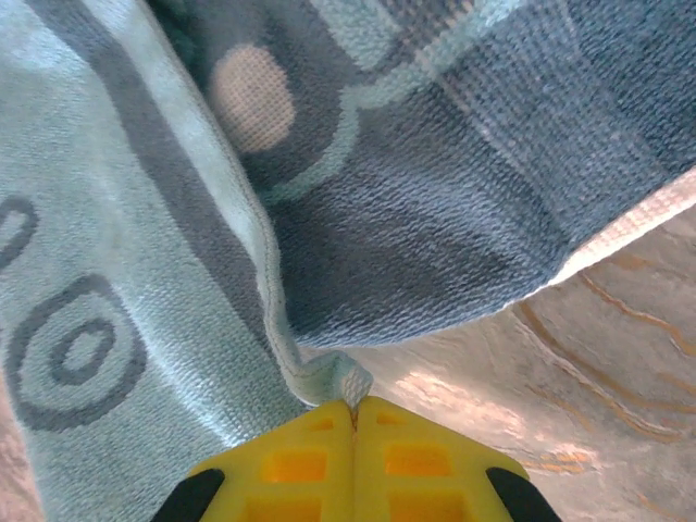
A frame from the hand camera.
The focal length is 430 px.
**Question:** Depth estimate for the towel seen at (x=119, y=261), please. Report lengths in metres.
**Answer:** Approximately 0.107 m.

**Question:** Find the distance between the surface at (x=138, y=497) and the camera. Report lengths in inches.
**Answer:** Approximately 4.3 in.

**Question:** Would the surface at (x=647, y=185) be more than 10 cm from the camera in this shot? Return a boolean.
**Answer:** False

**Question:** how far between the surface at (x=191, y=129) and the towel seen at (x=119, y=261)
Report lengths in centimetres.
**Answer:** Approximately 3.9 cm.

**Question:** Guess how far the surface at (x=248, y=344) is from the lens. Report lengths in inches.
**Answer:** Approximately 3.9 in.

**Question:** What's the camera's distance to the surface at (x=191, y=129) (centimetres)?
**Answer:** Approximately 9.6 cm.

